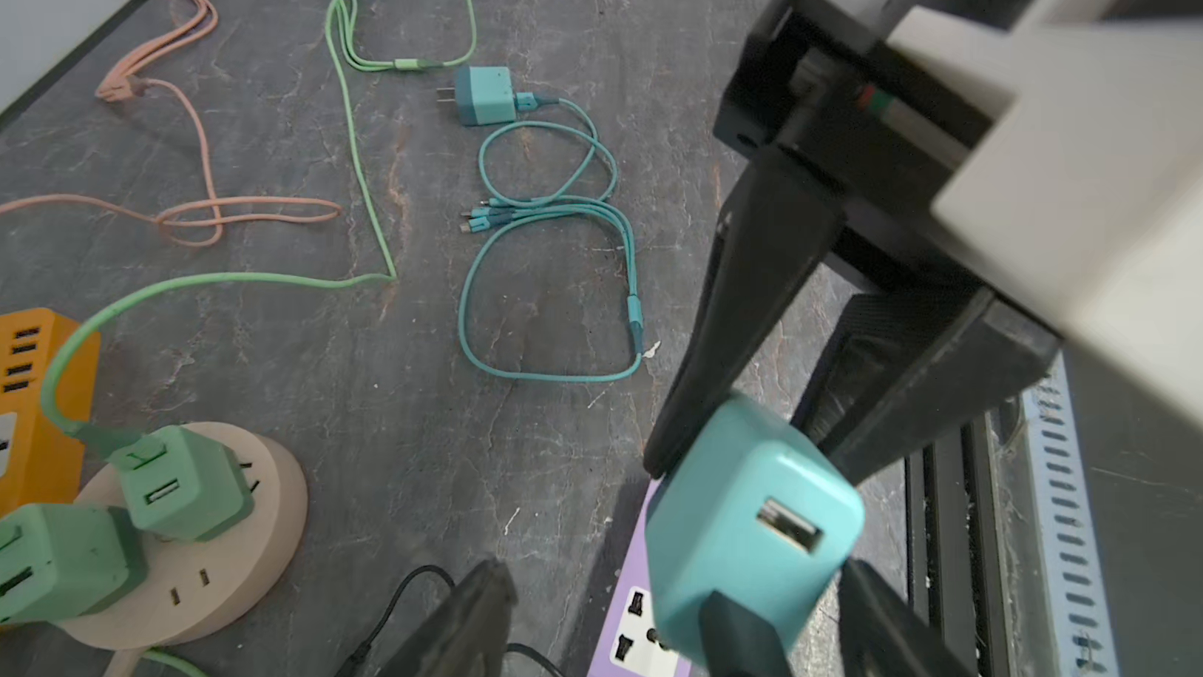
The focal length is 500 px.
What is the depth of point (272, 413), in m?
0.310
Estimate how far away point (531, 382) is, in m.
0.337
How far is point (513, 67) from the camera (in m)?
0.465
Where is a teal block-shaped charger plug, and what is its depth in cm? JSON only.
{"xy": [179, 473], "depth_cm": 22.6}
